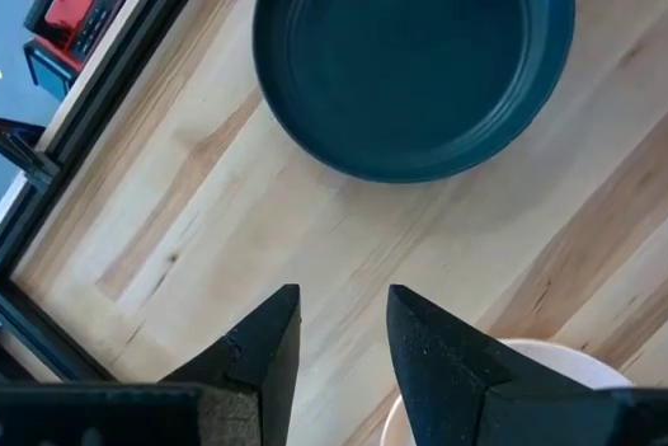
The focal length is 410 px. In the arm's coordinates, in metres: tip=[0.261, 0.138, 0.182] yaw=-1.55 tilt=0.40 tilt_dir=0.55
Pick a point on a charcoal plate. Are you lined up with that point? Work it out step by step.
Charcoal plate: at (410, 76)
Spot straight below the gripper: (381, 256)
Error right in the picture: about 0.021 m
Error up in the picture: about 0.125 m
Picture right, in the arm's axes = (cos(yaw), sin(yaw)) = (cos(-1.55), sin(-1.55)) = (0.021, -1.000)
Picture up, in the arm's axes = (-sin(yaw), cos(yaw)) = (1.000, 0.021)
Move = error right * picture right + error up * picture up = 0.021 * (0.021, -1.000) + 0.125 * (1.000, 0.021) = (0.125, -0.018) m
Target = tip + move = (0.261, 0.138) + (0.125, -0.018) = (0.386, 0.120) m
Distance to move = sqrt(0.125^2 + (-0.018)^2) = 0.126 m
Lined up (within 0.02 m)? 0.126 >= 0.02, so no
